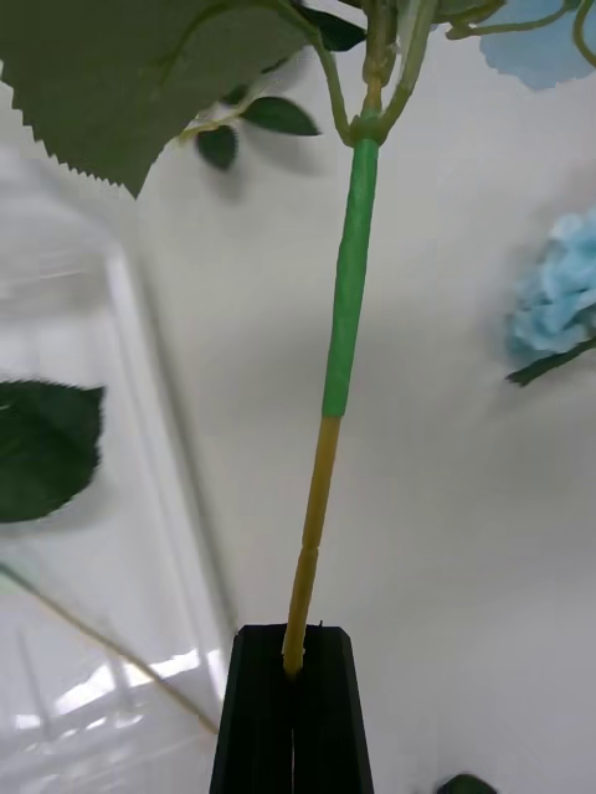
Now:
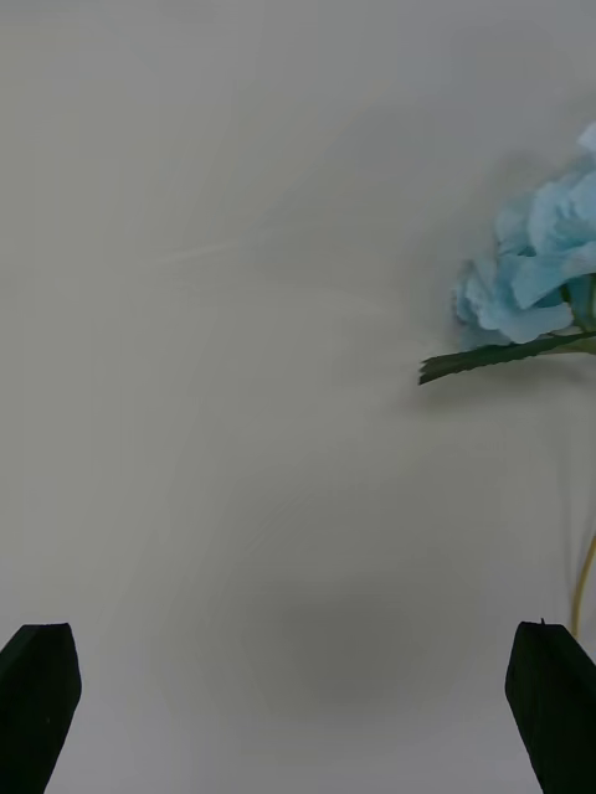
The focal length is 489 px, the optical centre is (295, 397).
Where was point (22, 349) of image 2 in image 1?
[266, 435]
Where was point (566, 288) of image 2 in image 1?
[575, 317]
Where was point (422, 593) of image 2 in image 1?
[543, 535]
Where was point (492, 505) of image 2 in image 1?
[567, 462]
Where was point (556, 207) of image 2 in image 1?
[556, 275]
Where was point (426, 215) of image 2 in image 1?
[475, 294]
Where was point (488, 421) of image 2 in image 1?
[548, 407]
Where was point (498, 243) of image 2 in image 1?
[521, 299]
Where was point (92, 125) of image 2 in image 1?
[281, 294]
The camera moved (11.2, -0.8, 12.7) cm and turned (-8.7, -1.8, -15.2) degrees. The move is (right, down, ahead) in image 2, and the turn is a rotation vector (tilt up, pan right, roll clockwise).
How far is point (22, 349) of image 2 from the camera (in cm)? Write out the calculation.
In image 1: (266, 435)
Lens distortion: small
Without the rotation = (266, 435) rotated by (8.7, 1.8, 15.2) degrees = (282, 355)
Shift in x = 282 - 22 = 260 px
Pixels from centre = 282 - 295 = -13 px
Depth = (focal length * move right - pixels from centre * move ahead) / shift = (489 * 11.2 - (-13) * 12.7) / 260 = (5476.8 - (-165.1)) / 260 = 5641.9 / 260 = 21.7 cm
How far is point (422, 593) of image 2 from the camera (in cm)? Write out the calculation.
In image 1: (543, 535)
Lens distortion: small
Without the rotation = (543, 535) rotated by (8.7, 1.8, 15.2) degrees = (518, 520)
Shift in x = 518 - 422 = 96 px
Pixels from centre = 518 - 295 = 223 px
Depth = (focal length * move right - pixels from centre * move ahead) / shift = (489 * 11.2 - 223 * 12.7) / 96 = (5476.8 - 2832.1) / 96 = 2644.7 / 96 = 27.5 cm
